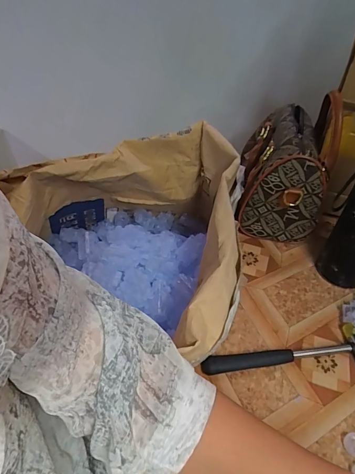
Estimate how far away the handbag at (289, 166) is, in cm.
58.2
